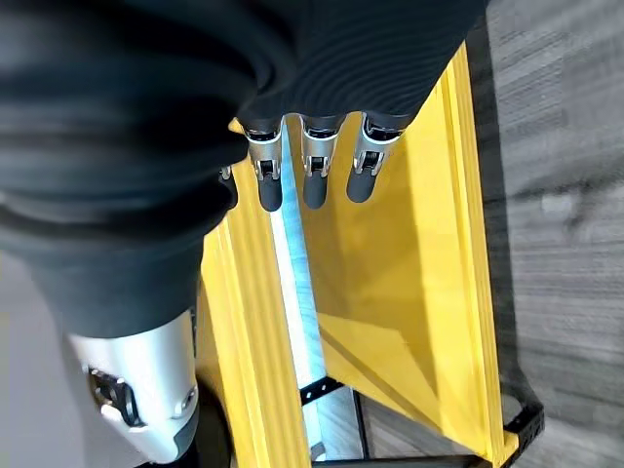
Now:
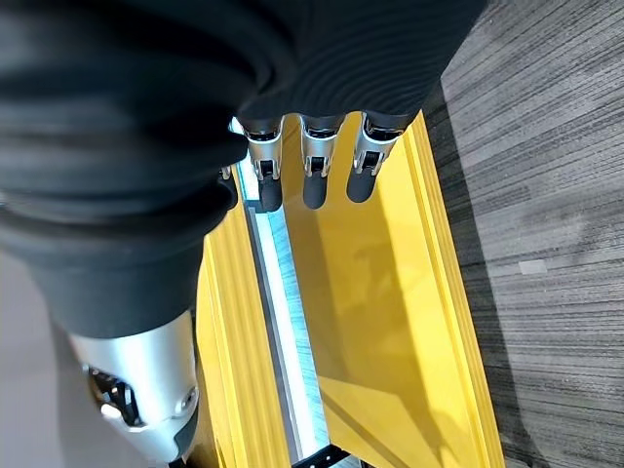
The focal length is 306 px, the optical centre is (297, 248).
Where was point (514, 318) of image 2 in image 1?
[527, 258]
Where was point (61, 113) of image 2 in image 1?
on the gripper
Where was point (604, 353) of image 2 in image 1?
[616, 294]
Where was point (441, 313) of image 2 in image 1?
[455, 249]
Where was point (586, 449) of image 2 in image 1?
[579, 388]
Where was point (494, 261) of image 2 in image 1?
[515, 198]
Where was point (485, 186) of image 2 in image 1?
[517, 110]
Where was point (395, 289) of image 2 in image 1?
[406, 224]
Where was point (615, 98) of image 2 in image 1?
out of view
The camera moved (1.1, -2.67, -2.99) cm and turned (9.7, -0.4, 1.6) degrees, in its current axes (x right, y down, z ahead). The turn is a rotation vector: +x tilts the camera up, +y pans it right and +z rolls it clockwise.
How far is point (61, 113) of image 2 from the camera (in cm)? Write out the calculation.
Match in image 1: it moves with the camera, so can't triangulate
Depth ≈ 4.1 cm
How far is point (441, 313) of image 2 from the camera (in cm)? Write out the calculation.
Match in image 1: (455, 249)
Lens distortion: small
With the camera's turn undone = (455, 249) rotated by (-9.7, 0.4, -1.6) degrees = (461, 297)
Shift in x = 461 - 441 = 20 px
Pixels from centre = 461 - 297 = 164 px
Depth = (focal length * move right - pixels from centre * move ahead) / shift = (306 * 1.1 - 164 * (-2.99)) / 20 = (336.6 - (-490.36)) / 20 = 826.96 / 20 = 41.3 cm
